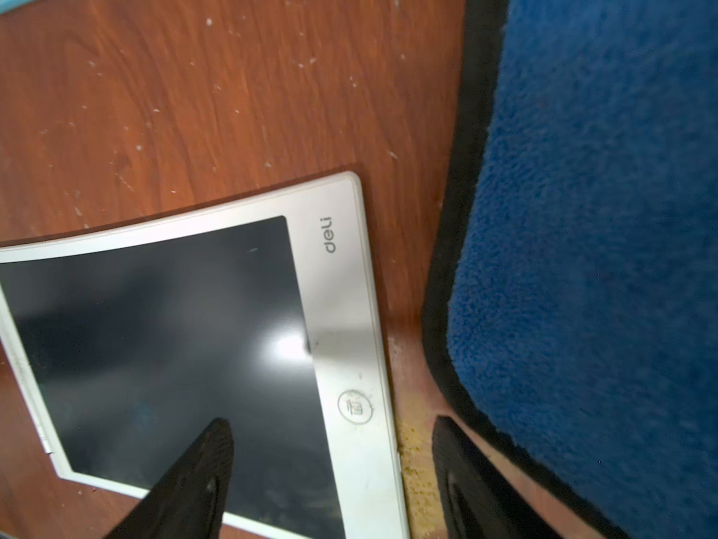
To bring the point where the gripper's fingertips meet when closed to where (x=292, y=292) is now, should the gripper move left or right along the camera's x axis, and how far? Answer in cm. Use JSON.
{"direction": "left", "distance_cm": 1.9}

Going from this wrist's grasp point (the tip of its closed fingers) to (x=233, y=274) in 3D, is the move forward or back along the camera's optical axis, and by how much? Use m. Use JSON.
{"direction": "forward", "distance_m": 0.021}

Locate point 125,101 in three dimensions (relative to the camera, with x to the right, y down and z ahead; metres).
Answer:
(-0.092, -0.061, 0.111)

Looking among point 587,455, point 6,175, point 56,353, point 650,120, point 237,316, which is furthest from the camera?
point 56,353

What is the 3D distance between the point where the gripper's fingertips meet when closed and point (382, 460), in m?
0.032

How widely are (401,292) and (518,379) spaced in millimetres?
42

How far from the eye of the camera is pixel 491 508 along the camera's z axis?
6.5 centimetres

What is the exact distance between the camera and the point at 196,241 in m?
0.117

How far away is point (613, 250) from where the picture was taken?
79 mm

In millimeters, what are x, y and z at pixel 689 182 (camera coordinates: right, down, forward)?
(72, -18, 72)

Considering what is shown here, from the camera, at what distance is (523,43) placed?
2.88 inches

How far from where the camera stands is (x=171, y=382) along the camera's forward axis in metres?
0.143

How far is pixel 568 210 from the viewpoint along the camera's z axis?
79mm

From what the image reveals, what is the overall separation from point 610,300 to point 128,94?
0.171 meters

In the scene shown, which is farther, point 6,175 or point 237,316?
point 6,175

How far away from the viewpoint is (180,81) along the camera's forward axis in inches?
4.05

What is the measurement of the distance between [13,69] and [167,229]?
102 mm

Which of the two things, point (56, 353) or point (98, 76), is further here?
point (56, 353)

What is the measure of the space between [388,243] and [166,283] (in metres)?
0.100

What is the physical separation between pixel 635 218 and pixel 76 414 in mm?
277

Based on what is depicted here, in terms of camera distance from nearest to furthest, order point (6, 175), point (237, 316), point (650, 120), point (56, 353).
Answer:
1. point (650, 120)
2. point (237, 316)
3. point (6, 175)
4. point (56, 353)

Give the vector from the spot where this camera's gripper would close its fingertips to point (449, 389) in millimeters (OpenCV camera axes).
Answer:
(35, -13, 6)

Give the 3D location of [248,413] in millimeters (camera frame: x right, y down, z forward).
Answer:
(-50, 60, 133)

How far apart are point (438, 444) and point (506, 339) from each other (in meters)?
0.036

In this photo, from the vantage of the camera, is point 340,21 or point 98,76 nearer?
point 340,21

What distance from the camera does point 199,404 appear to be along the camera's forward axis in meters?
0.141

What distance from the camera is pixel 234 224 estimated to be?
110 millimetres
